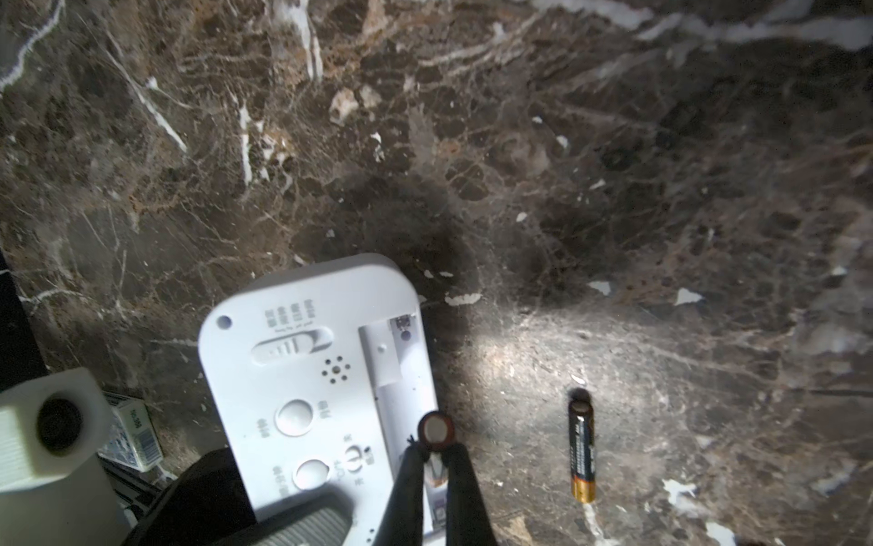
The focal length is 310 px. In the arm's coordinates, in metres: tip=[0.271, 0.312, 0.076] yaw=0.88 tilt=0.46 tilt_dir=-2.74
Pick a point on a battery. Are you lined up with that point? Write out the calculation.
Battery: at (437, 431)
Where the gripper would land: (485, 360)
Gap right in the image ≈ 0.002 m
Gap up in the image ≈ 0.012 m (measured in the arm's xy plane; from this camera angle, the point appears below the landing spot)
Image right, in the arm's axes = (cos(yaw), sin(yaw)) = (cos(0.88), sin(0.88)) = (0.637, 0.771)
Image up, in the arm's axes = (-sin(yaw), cos(yaw)) = (-0.771, 0.637)
Move = gap right · image right + gap up · image up = 0.002 · (0.637, 0.771) + 0.012 · (-0.771, 0.637) = (-0.008, 0.009) m
Goal = tip + move = (0.271, 0.312) + (-0.008, 0.009) = (0.263, 0.321) m
Distance to move = √((-0.008)² + 0.009²) = 0.012 m
Lined up (within 0.02 m)? 0.012 < 0.02, so yes
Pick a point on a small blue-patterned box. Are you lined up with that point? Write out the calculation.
Small blue-patterned box: at (135, 437)
Where the gripper would land: (485, 360)
Gap right in the image ≈ -0.335 m
Gap up in the image ≈ -0.141 m
Image right, in the arm's axes = (cos(yaw), sin(yaw)) = (cos(0.88), sin(0.88)) = (0.637, 0.771)
Image up, in the arm's axes = (-sin(yaw), cos(yaw)) = (-0.771, 0.637)
Move = gap right · image right + gap up · image up = -0.335 · (0.637, 0.771) + (-0.141) · (-0.771, 0.637) = (-0.105, -0.348) m
Goal = tip + move = (0.271, 0.312) + (-0.105, -0.348) = (0.166, -0.036) m
Distance to move = √((-0.105)² + (-0.348)²) = 0.363 m
Lined up (within 0.02 m)? 0.363 ≥ 0.02, so no
